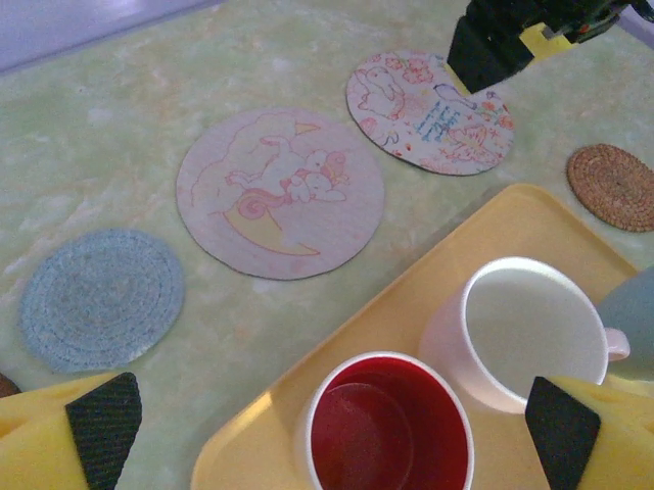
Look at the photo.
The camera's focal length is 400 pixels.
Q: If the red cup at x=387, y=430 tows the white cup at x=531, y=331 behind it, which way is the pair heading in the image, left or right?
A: left
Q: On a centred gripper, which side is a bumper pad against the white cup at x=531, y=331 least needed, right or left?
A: left
